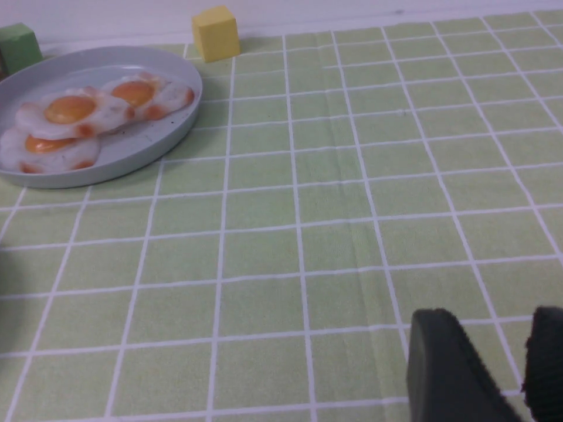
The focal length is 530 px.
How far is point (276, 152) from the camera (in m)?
0.387
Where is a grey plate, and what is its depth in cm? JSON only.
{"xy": [135, 147], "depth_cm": 40.2}
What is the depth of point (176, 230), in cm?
33.5
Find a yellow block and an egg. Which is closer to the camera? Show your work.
Yellow block: pixel (213, 24), depth ≈ 47.4 cm
Egg: pixel (75, 113), depth ≈ 40.7 cm
Compare the depths: 40.7 < 47.4
Closer: egg
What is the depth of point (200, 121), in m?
0.427
